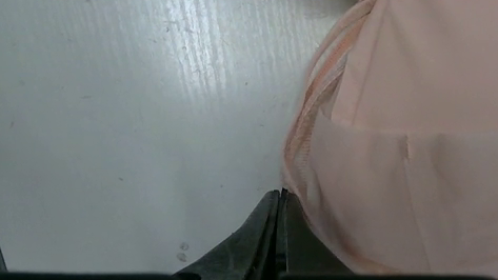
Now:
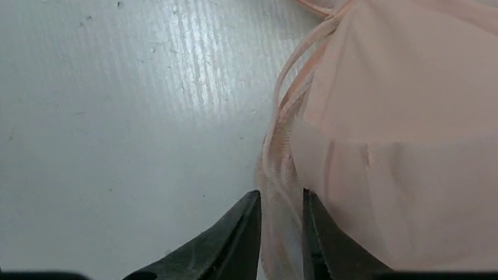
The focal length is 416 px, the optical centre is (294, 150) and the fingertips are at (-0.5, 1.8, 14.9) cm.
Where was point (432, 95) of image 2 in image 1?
[479, 84]
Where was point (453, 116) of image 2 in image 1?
out of view
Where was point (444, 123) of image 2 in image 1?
[494, 115]
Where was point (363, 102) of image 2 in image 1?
[403, 90]
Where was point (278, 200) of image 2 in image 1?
[305, 194]
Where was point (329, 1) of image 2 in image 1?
out of view
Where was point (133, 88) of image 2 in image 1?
[144, 71]
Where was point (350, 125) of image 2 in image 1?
[386, 115]
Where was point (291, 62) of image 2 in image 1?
[324, 47]
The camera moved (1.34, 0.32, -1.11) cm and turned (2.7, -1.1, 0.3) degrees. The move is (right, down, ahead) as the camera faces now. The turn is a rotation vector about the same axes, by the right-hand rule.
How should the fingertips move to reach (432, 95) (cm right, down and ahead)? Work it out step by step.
In image 1: (479, 84)
Lens distortion: small
With the camera's turn undone = (479, 84) rotated by (-2.7, 1.1, -0.3) degrees = (487, 102)
Shift in x = 487 - 432 = 55 px
Pixels from centre = 487 - 294 = 193 px
Depth = (focal length · move right - pixels from centre · move ahead) / shift = (416 · 1.34 - 193 · (-1.11)) / 55 = (557.44 - (-214.23)) / 55 = 771.67 / 55 = 14.0 cm
Right of the camera = (x - centre x) · depth / focal length = (432 - 294) · 14.0 / 416 = 4.6 cm
Down from the camera = (y - centre y) · depth / focal length = (95 - 150) · 14.0 / 416 = -1.9 cm
From the fingertips = (right, down, depth) - fingertips = (4.6, -1.9, 14.0) - (-0.5, 1.8, 14.9) = (5.1, -3.7, -0.9) cm
Between the fingers? no
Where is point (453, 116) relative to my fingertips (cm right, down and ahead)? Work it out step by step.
In image 1: out of view, so can't triangulate
Estimated depth ≈ 13.4 cm
Right of the camera = (x - centre x) · depth / focal length = (453 - 294) · 13.4 / 416 = 5.1 cm
Down from the camera = (y - centre y) · depth / focal length = (116 - 150) · 13.4 / 416 = -1.1 cm
From the fingertips = (right, down, depth) - fingertips = (5.1, -1.1, 13.4) - (-0.5, 1.8, 14.9) = (5.6, -2.9, -1.5) cm
Between the fingers? no
